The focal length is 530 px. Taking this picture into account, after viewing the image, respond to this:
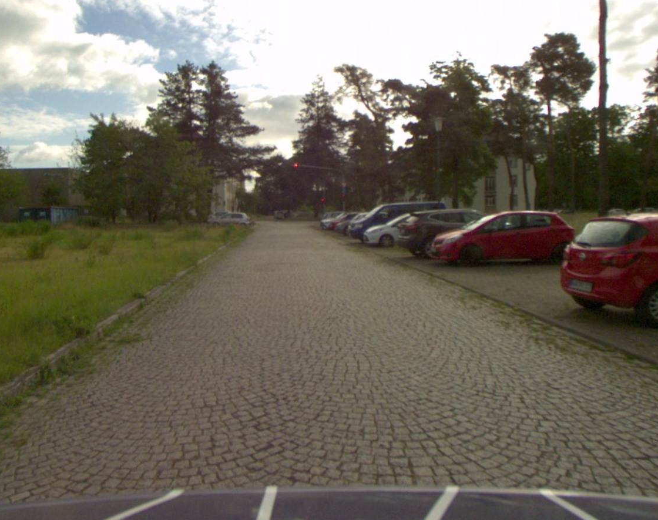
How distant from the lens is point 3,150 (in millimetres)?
67438

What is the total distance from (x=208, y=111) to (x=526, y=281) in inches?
2517

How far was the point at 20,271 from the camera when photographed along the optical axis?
13.9 metres

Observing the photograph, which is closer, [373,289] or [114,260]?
[373,289]

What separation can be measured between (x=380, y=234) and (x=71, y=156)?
33.2 meters

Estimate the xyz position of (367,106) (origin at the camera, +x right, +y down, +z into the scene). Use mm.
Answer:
(4531, -19350, 67033)

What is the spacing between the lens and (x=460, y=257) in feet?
49.8

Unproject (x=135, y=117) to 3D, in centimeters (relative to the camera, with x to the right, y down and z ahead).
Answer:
(-1730, -1267, 4505)

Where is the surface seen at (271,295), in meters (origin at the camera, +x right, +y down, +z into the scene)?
(-1.18, 0.68, 10.47)

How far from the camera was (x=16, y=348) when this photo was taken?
5.71m

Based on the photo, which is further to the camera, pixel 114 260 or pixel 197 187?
pixel 197 187

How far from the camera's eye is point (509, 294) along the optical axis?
11485 millimetres

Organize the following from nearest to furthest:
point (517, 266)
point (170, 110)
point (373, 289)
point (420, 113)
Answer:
point (373, 289), point (517, 266), point (420, 113), point (170, 110)

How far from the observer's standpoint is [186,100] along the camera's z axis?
62876 mm

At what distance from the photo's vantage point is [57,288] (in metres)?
10.2

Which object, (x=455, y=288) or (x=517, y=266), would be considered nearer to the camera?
(x=455, y=288)

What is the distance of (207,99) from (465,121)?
99.7ft

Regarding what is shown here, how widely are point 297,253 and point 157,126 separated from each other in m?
29.4

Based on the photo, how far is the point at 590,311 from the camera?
7.77m

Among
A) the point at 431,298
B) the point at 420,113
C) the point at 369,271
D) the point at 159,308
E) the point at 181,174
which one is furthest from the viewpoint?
the point at 420,113

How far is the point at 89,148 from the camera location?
4364 centimetres

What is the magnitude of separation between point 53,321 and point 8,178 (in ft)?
259

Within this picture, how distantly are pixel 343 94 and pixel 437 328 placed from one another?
203 feet
